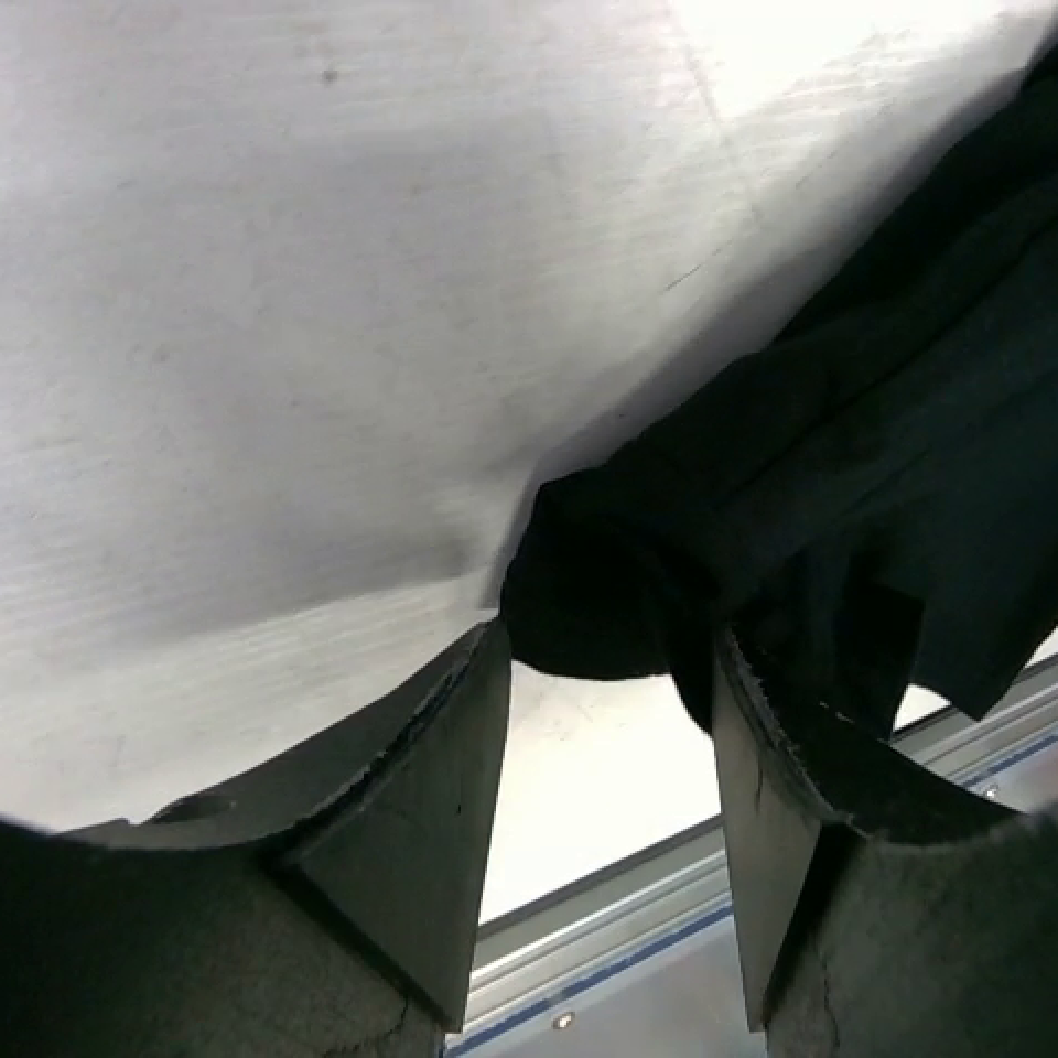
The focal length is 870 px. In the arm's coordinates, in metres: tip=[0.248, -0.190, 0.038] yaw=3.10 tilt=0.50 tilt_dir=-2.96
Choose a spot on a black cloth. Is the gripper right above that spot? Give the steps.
Black cloth: at (829, 468)
Where the gripper would land: (590, 603)
Offset right in the image: about 0.042 m
Offset up in the image: about 0.022 m
Image right, in the arm's axes = (cos(yaw), sin(yaw)) = (cos(3.10), sin(3.10)) = (-0.999, 0.042)
Image up, in the arm's axes = (-sin(yaw), cos(yaw)) = (-0.042, -0.999)
Move = offset right * image right + offset up * image up = 0.042 * (-0.999, 0.042) + 0.022 * (-0.042, -0.999) = (-0.043, -0.020) m
Goal = tip + move = (0.248, -0.190) + (-0.043, -0.020) = (0.205, -0.210) m
Distance to move = sqrt((-0.043)^2 + (-0.020)^2) = 0.047 m
Lined up (within 0.02 m)? 0.047 >= 0.02, so no
